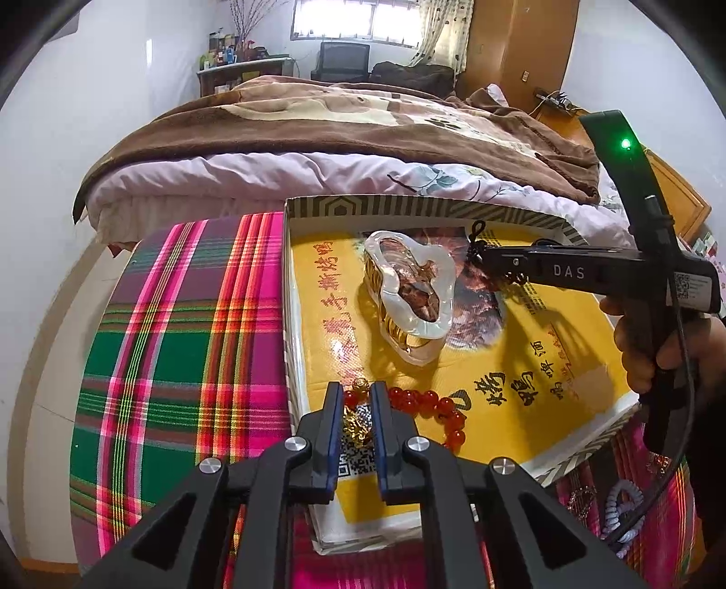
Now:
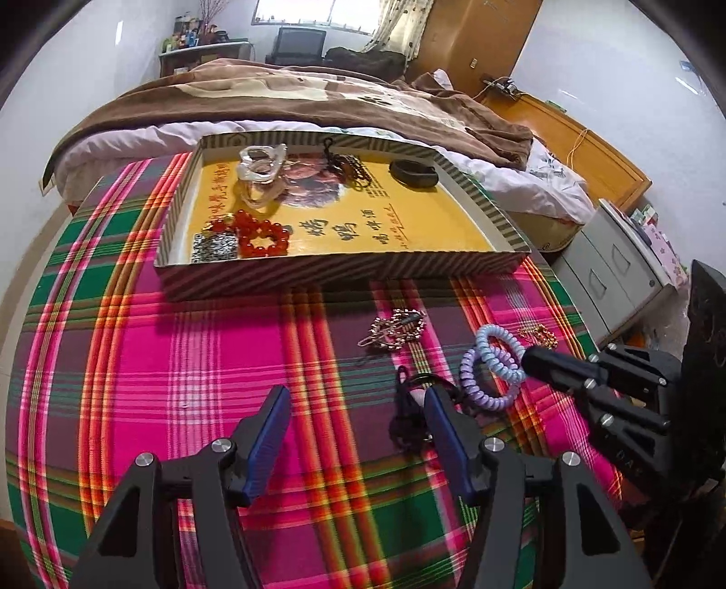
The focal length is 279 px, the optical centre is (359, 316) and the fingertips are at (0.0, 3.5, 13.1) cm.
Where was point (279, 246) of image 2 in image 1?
[453, 443]
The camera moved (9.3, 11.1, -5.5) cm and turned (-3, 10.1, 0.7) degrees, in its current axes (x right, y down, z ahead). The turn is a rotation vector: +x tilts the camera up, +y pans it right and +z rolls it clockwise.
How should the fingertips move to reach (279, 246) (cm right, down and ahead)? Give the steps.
Same point in image 1: (453, 443)
Lens distortion: too large to triangulate
Depth by eye ≈ 19.7 cm
Right of the camera ≈ -6.0 cm
Down from the camera ≈ -5.2 cm
Offset = (right, down, depth) - fingertips = (-6.0, -5.2, 19.7) - (0.0, 3.5, 13.1) = (-6.0, -8.7, 6.6) cm
Between the fingers? no
